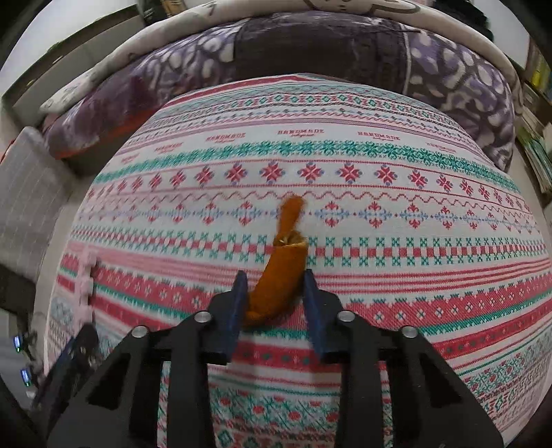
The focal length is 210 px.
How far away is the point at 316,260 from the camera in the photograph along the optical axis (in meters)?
0.127

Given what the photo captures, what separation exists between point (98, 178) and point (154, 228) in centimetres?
17.8

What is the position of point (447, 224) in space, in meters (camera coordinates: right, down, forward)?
(0.125, -0.001, 0.118)

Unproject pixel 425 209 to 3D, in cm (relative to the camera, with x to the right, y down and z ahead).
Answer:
(10.6, -1.2, 12.5)

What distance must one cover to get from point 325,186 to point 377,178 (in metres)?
0.040

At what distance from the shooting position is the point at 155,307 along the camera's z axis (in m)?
0.129

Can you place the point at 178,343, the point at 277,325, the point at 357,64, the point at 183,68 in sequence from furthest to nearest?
the point at 183,68 > the point at 357,64 > the point at 277,325 > the point at 178,343

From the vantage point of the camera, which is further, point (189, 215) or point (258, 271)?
point (189, 215)

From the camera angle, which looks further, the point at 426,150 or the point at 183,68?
the point at 183,68

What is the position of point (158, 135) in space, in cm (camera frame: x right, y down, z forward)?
(-15.0, -11.5, 22.5)

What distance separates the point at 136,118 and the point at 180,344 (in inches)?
19.61

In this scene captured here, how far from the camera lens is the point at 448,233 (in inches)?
4.54

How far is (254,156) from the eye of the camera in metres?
0.165

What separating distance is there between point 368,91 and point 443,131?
0.340 ft

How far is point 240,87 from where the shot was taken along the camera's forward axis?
9.82 inches

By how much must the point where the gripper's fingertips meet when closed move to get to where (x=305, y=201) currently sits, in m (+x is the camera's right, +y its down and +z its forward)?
(0.018, -0.053, 0.014)

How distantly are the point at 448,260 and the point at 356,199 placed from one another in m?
0.081

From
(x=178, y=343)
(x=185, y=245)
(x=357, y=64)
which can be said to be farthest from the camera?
(x=357, y=64)

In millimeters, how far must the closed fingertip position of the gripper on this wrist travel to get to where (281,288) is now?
21

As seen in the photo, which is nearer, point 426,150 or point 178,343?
point 178,343

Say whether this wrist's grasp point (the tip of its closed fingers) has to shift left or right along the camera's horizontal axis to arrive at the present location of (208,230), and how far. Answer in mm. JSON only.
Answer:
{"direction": "left", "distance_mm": 50}

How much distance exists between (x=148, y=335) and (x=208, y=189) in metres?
0.122

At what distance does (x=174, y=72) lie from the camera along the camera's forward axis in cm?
28.1

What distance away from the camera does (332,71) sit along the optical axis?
23.8cm

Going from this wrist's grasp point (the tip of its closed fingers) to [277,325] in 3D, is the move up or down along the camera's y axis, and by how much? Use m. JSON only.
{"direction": "down", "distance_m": 0.022}

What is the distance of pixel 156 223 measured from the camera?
0.527ft

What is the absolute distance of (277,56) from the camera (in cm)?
24.0
